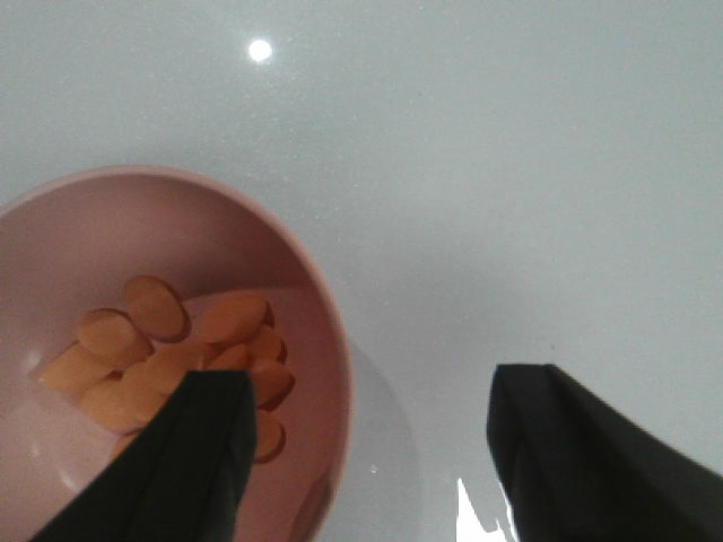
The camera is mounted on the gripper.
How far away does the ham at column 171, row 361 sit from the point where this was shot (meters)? 0.204 meters.
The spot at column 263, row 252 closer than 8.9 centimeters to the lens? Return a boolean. False
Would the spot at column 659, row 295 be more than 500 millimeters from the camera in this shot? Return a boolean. False
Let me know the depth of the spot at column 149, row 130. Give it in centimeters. 23.3 centimeters.
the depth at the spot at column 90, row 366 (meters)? 0.205 meters.
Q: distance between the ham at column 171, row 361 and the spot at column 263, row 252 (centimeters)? 6.0 centimeters.
